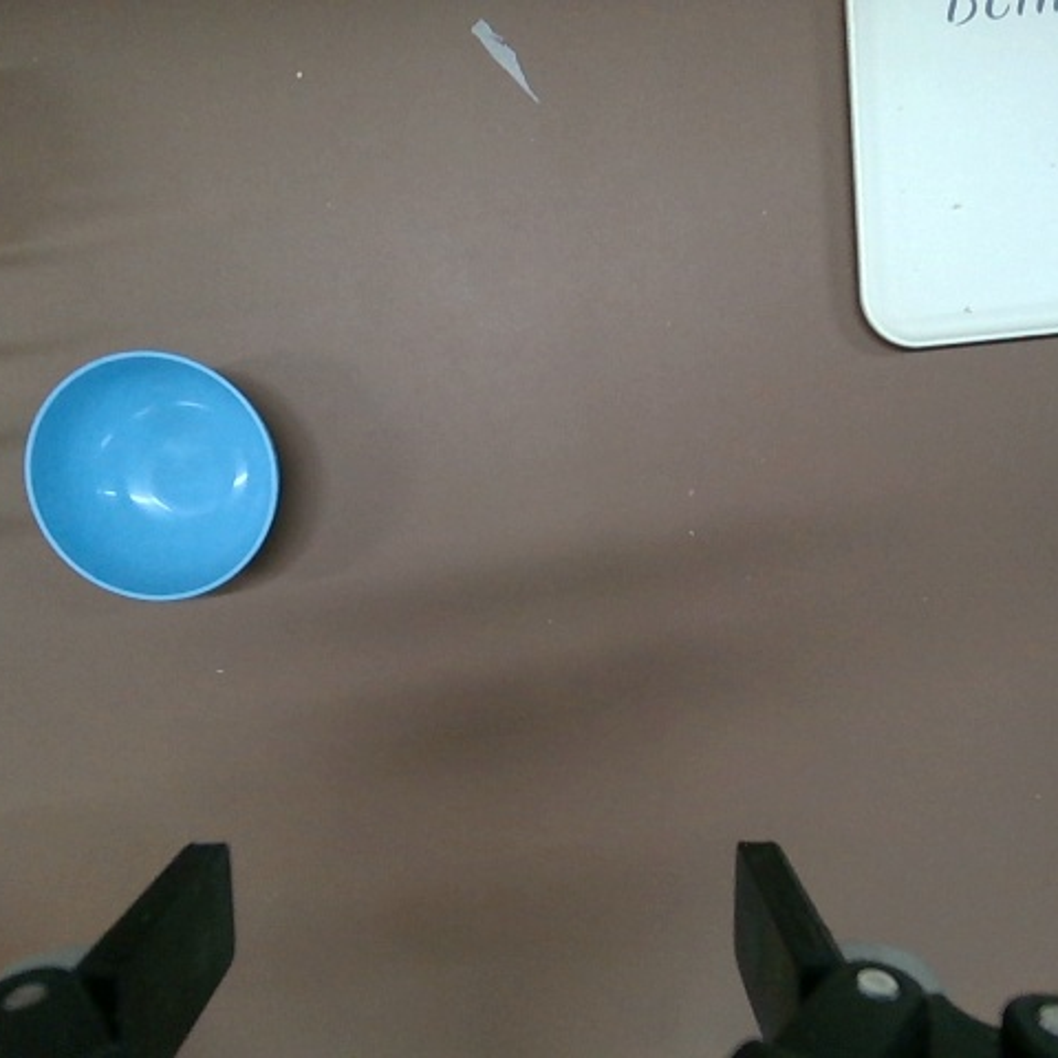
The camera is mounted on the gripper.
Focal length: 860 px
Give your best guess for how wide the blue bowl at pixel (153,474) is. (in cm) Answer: roughly 13.0 centimetres
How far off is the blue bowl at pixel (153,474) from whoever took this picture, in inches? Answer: I'd estimate 19.5 inches.
